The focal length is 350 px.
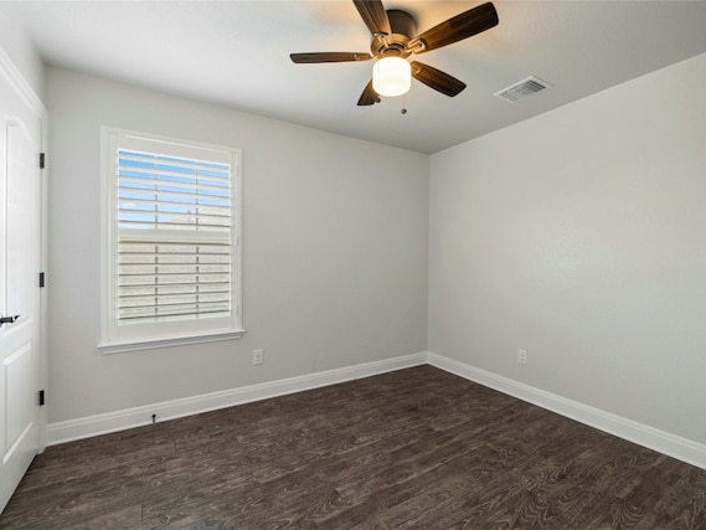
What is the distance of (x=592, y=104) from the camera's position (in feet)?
8.81

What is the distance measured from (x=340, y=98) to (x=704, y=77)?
2.47m

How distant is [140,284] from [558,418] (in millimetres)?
3541

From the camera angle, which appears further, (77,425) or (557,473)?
(77,425)

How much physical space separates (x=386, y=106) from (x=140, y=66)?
1.81m

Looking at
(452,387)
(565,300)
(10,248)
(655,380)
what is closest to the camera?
(10,248)

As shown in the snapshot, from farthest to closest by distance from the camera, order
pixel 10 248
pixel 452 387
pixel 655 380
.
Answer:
1. pixel 452 387
2. pixel 655 380
3. pixel 10 248

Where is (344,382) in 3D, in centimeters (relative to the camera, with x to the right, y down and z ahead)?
(-8, 124, 368)

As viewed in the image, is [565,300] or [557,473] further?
[565,300]

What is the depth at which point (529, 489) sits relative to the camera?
6.46 ft

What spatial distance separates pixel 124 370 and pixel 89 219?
1163 millimetres

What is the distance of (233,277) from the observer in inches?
125

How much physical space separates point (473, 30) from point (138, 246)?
2676 mm

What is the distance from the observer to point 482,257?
366cm

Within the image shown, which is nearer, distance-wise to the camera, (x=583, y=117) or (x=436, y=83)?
(x=436, y=83)

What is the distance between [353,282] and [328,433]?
1.61 m

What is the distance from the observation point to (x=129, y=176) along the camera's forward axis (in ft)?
8.95

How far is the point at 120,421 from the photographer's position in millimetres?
2735

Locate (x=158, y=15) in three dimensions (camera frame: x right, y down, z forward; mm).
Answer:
(-1060, -1365, 1960)

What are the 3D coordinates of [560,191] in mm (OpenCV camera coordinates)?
(1818, -640, 2953)

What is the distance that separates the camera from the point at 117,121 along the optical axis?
2700 millimetres

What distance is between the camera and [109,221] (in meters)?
2.68

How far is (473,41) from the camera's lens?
6.78ft
